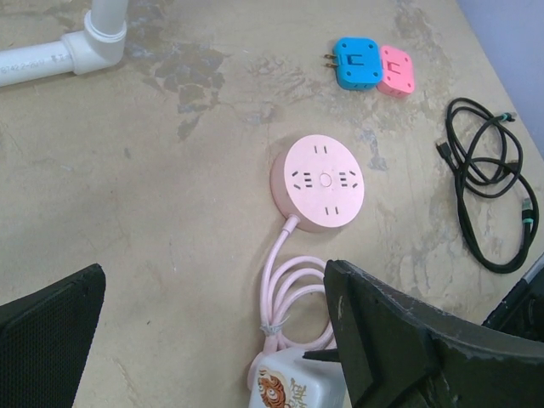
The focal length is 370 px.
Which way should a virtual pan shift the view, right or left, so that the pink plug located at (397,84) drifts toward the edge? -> left
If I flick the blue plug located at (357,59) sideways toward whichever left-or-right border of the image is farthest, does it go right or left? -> left
